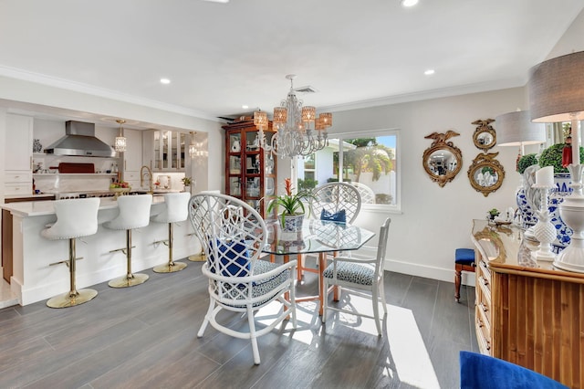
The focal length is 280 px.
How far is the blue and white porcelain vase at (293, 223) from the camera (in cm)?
286.3
